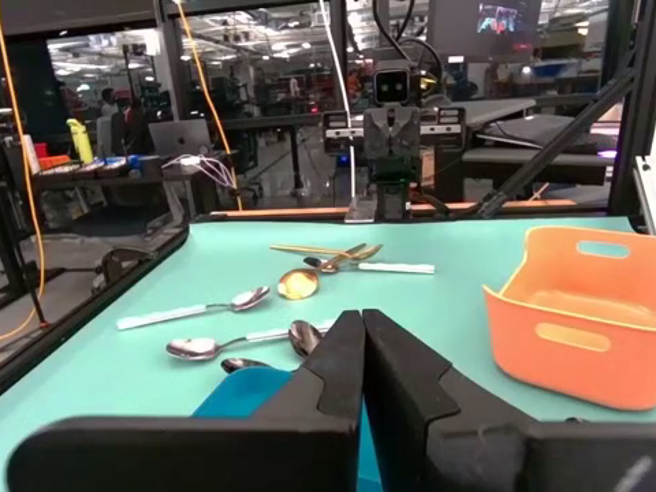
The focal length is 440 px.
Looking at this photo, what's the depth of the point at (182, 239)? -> approx. 779 mm
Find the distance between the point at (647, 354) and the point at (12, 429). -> approx. 485 mm
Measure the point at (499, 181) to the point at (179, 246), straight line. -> approx. 762 mm
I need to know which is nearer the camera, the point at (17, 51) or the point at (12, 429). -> the point at (12, 429)
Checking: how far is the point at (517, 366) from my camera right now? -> approx. 367 mm
